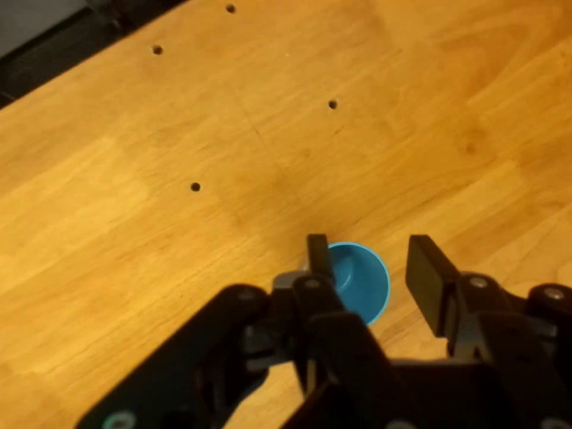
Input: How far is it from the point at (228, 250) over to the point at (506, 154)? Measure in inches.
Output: Roughly 11.8 inches.
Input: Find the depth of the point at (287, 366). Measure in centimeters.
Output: Roughly 44.6 centimeters.
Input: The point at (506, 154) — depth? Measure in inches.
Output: Roughly 17.5 inches.
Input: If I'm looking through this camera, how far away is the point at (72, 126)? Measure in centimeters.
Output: Roughly 41.2 centimeters.
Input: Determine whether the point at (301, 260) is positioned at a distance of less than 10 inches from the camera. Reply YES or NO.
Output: NO.
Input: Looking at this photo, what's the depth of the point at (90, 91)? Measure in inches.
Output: Roughly 16.2 inches.
